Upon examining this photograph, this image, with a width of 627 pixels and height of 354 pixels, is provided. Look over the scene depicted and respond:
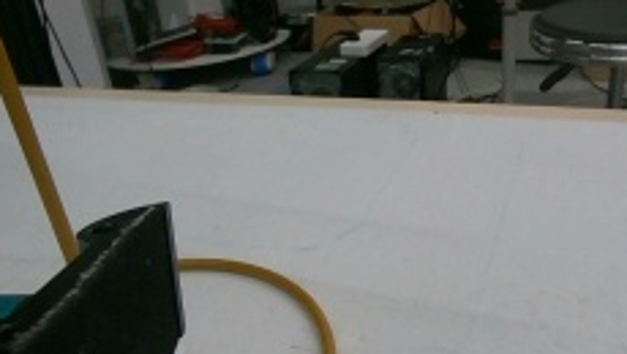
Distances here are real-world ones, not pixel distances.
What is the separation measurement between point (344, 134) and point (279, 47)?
2.78 meters

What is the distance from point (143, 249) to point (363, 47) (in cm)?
175.7

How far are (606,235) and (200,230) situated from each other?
20.9 cm

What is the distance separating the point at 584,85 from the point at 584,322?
7.985ft

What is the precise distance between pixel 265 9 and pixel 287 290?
2.98m

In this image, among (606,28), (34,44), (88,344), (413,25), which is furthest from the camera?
(413,25)

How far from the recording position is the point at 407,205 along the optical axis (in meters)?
0.32

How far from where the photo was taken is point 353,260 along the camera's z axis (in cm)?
28.2

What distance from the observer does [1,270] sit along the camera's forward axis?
315 mm

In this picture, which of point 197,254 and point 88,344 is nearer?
point 88,344

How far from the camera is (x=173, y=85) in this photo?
2.92 metres

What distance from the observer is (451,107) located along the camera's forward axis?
1.502 feet

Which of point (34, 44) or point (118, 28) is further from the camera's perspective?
point (118, 28)

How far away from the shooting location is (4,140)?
1.657 feet

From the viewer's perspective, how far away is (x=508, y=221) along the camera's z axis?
29.5 centimetres

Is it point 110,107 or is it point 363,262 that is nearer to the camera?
point 363,262

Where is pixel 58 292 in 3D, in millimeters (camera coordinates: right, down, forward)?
(-29, 13, 70)

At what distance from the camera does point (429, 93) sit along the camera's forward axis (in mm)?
1871

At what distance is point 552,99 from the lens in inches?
89.35

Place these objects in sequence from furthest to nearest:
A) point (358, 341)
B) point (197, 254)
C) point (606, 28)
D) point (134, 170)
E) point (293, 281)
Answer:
point (606, 28)
point (134, 170)
point (197, 254)
point (293, 281)
point (358, 341)

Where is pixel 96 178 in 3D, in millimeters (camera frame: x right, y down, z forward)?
(-143, 1, 412)

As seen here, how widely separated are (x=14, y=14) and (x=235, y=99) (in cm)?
102.0

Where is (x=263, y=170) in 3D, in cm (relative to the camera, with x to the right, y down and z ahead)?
(-3.2, -0.4, 39.1)
